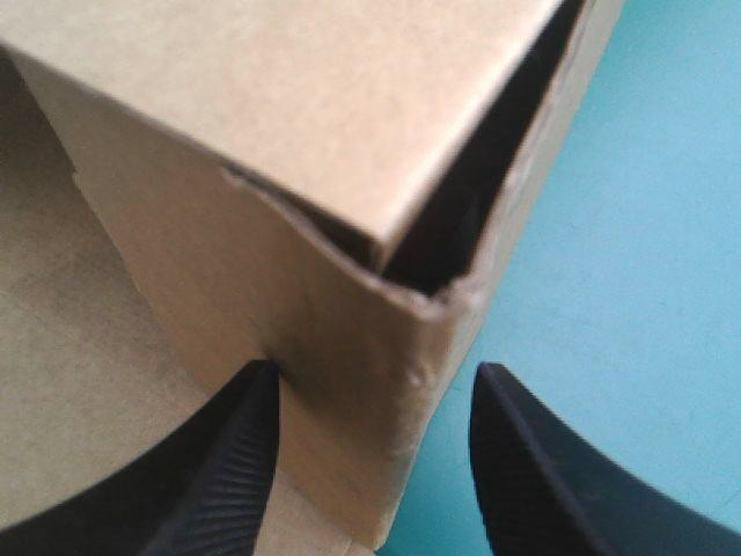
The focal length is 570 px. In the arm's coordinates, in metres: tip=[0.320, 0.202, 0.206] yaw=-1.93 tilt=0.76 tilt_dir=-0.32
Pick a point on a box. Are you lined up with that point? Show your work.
Box: pixel (309, 176)
Going straight down, the gripper lands at: (375, 401)
Offset right in the picture: about -0.009 m
Offset up in the picture: about 0.020 m
Picture right, in the arm's axes = (cos(yaw), sin(yaw)) = (cos(-1.93), sin(-1.93)) = (-0.352, -0.936)
Picture up, in the arm's axes = (-sin(yaw), cos(yaw)) = (0.936, -0.352)
Move = offset right * picture right + offset up * picture up = -0.009 * (-0.352, -0.936) + 0.020 * (0.936, -0.352) = (0.022, 0.001) m
Target = tip + move = (0.320, 0.202) + (0.022, 0.001) = (0.342, 0.203) m
Length of the move = sqrt(0.022^2 + 0.001^2) = 0.022 m
Lined up (within 0.02 m)? 0.022 >= 0.02, so no
